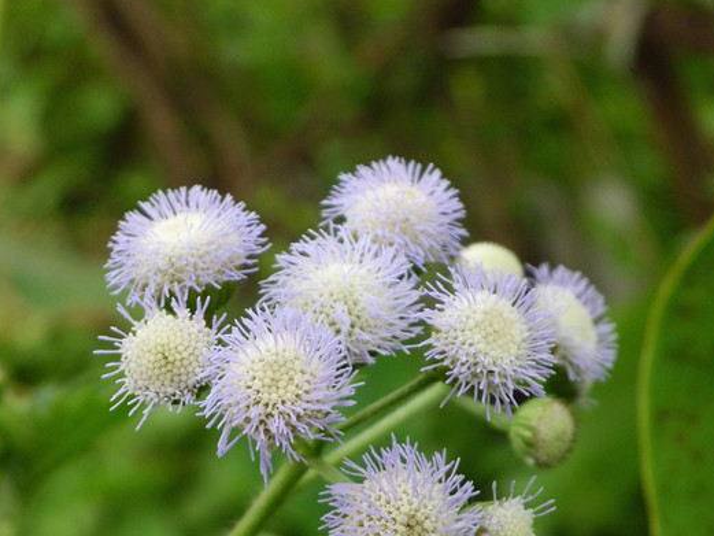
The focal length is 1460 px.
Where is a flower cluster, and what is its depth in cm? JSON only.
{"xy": [350, 326], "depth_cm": 7.7}
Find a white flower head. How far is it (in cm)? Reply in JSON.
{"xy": [277, 383], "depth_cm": 7.3}
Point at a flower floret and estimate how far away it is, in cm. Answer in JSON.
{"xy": [402, 527], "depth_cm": 7.2}
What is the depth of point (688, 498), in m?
0.088
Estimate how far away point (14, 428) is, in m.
0.102
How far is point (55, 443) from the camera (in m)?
0.103
